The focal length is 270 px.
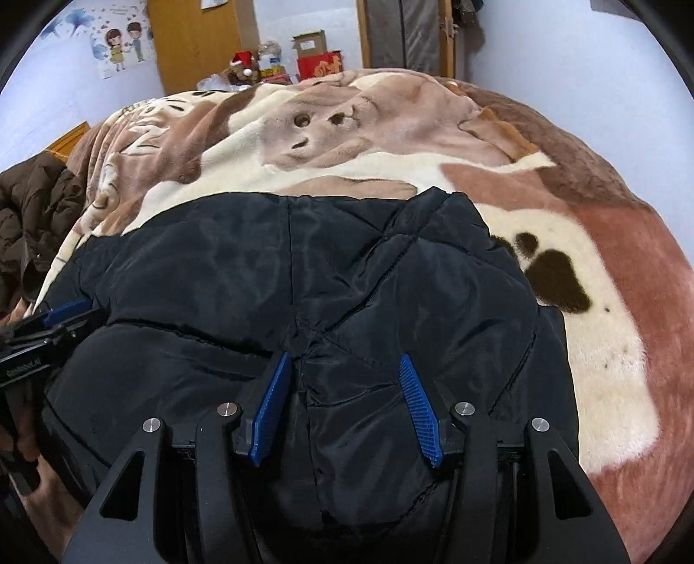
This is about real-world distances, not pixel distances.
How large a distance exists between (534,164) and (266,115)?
480 mm

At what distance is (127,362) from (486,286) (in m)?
0.217

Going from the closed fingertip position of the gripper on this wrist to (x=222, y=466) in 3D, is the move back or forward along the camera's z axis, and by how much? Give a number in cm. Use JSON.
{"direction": "back", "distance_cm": 7.8}

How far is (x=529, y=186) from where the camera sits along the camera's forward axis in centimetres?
26.7

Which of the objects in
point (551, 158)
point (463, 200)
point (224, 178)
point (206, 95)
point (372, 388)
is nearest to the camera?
point (372, 388)

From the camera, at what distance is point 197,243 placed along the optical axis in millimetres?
156

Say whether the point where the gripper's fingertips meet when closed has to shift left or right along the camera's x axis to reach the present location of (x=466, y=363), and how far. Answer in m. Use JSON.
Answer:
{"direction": "right", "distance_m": 0.058}

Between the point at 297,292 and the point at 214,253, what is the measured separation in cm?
6.4

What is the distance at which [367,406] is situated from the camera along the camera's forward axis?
11.6 cm

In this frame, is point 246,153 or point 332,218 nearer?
point 332,218

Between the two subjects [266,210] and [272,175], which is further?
[272,175]

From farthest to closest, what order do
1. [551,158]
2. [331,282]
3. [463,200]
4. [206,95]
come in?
1. [206,95]
2. [551,158]
3. [463,200]
4. [331,282]

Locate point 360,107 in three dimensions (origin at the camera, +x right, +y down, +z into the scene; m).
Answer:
(0.028, -0.335, 0.399)

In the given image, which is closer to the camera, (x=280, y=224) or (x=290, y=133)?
(x=280, y=224)

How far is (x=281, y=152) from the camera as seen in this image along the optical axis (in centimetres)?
41.2

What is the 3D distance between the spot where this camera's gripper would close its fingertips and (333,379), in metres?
0.011

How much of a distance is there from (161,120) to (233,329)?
0.670 m

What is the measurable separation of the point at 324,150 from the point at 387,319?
360 mm

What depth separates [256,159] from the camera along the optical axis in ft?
1.388

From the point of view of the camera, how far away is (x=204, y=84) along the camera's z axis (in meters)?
1.265

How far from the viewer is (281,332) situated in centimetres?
13.2

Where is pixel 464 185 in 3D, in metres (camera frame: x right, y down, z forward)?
(0.148, -0.132, 0.288)

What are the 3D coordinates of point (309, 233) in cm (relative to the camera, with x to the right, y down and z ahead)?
(-2.2, -3.5, 15.5)

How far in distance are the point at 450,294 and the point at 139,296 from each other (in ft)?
0.621

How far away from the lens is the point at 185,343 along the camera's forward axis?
0.418 ft

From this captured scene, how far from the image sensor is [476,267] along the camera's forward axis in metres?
0.141

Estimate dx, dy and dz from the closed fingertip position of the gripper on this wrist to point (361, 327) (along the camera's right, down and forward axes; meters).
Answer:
(0.007, -0.019, 0.003)
